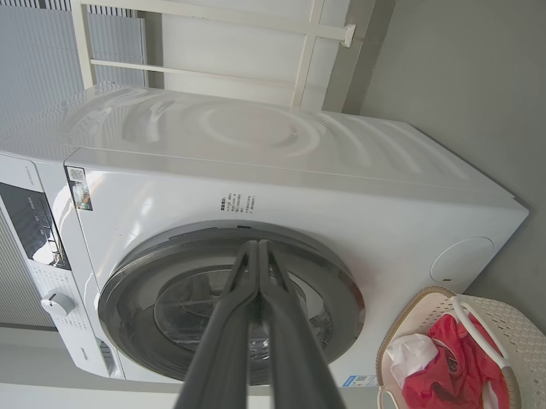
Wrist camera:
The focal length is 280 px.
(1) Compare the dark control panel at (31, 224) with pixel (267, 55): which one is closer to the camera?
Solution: the dark control panel at (31, 224)
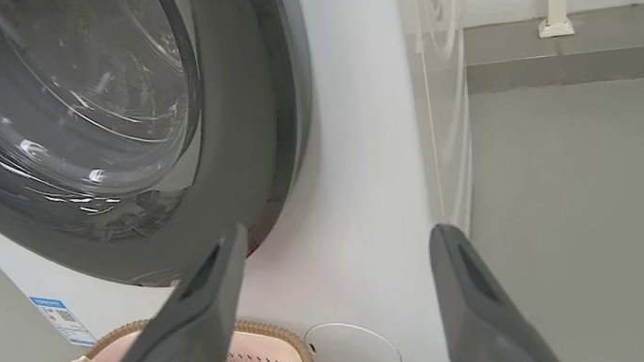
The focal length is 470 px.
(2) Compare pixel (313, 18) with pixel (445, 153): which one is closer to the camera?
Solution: pixel (313, 18)
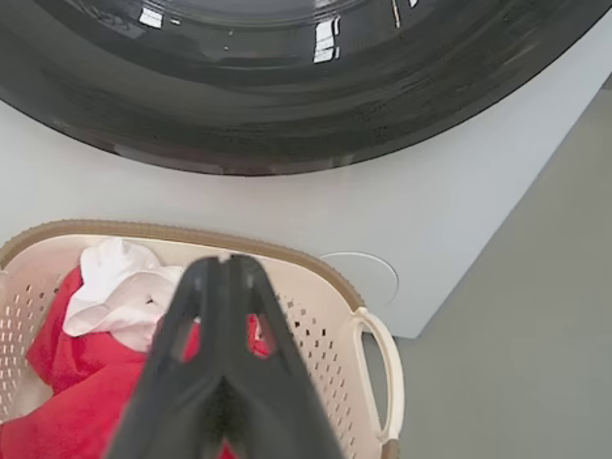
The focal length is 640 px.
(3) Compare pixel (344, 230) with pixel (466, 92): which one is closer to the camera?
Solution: pixel (466, 92)
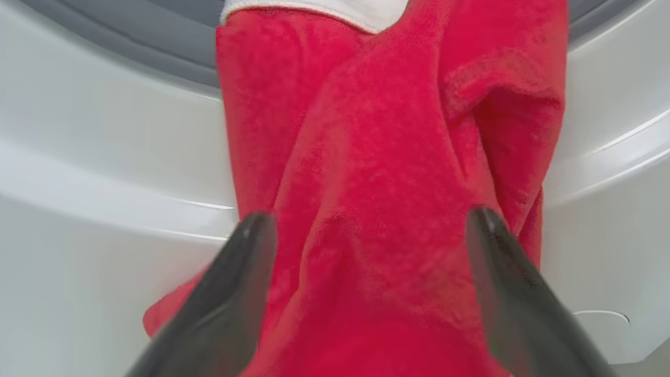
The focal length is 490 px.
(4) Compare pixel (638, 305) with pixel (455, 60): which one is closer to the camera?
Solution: pixel (455, 60)
